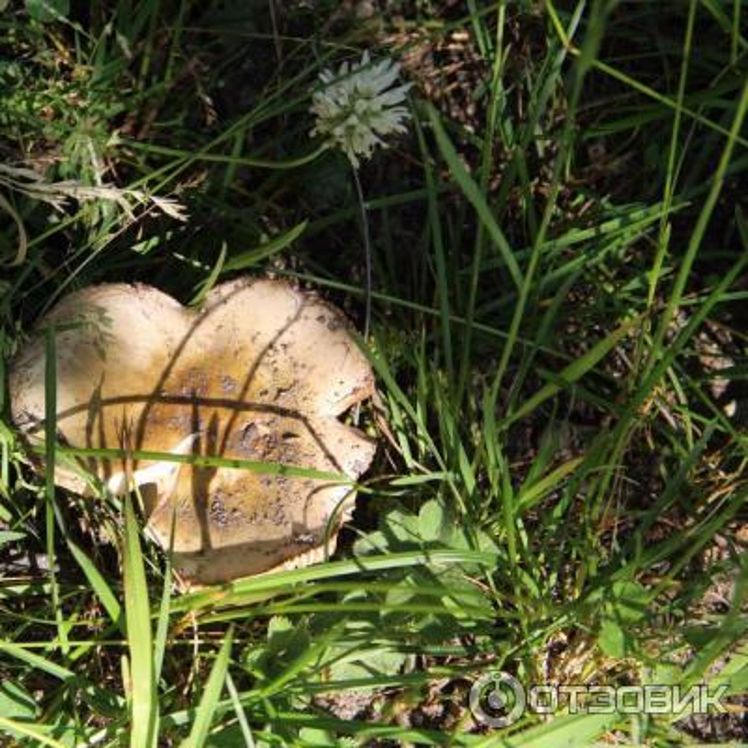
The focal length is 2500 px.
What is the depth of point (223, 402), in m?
0.609
